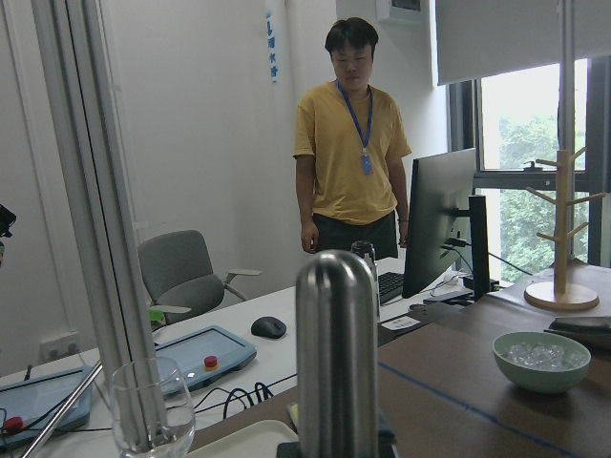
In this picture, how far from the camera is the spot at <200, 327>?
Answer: The depth is 1.271 m.
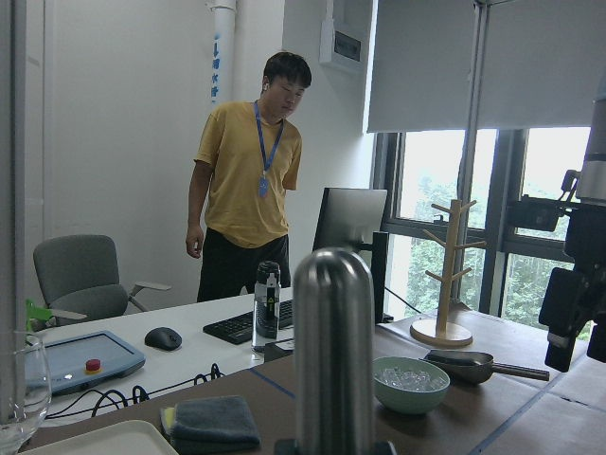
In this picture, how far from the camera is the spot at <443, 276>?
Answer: The depth is 1.082 m.
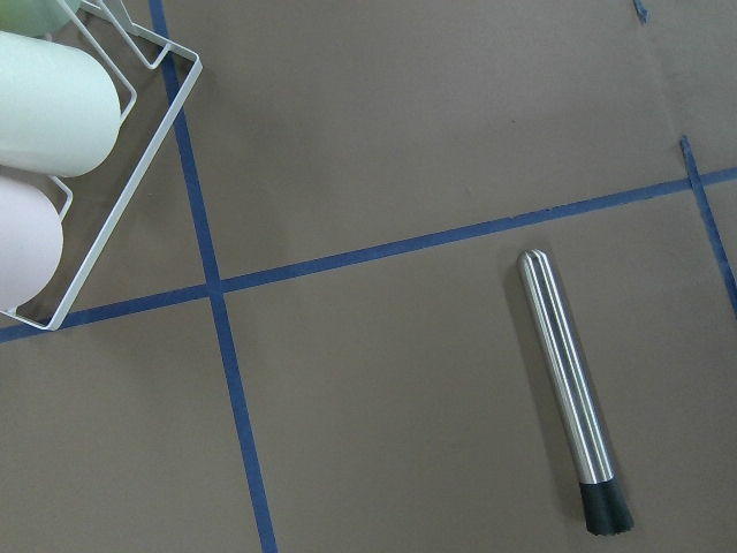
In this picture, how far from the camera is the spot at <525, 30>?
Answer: The depth is 0.450 m.
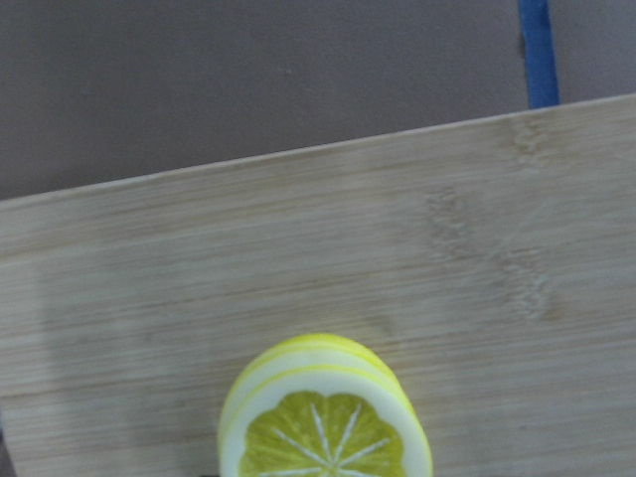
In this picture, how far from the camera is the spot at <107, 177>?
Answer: The depth is 0.171 m.
